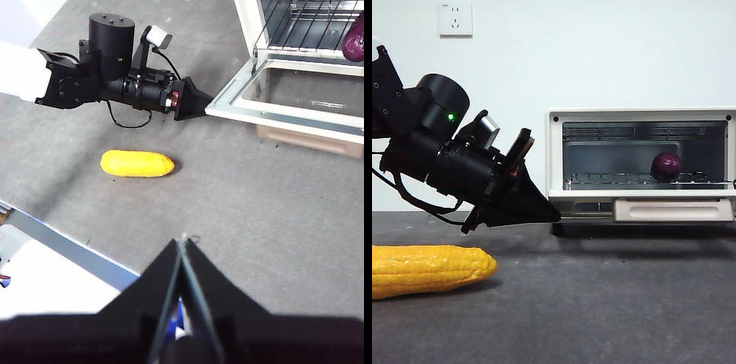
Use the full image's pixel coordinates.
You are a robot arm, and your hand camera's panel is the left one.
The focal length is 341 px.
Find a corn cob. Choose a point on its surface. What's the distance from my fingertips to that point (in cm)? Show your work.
Where the fingertips would meet: at (185, 263), depth ≈ 12.3 cm
Corn cob: at (137, 162), depth ≈ 53.6 cm
Forward = object depth - fingertip depth = 53.6 - 12.3 = 41.3 cm
Right of the fingertips ≈ -7.2 cm
Down from the fingertips ≈ -5.8 cm
Total distance = sqrt(forward^2 + right^2 + down^2) = sqrt(41.3^2 + (-7.2)^2 + (-5.8)^2) = 42.3 cm
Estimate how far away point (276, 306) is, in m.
0.405
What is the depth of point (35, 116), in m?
0.755
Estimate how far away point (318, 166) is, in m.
0.465
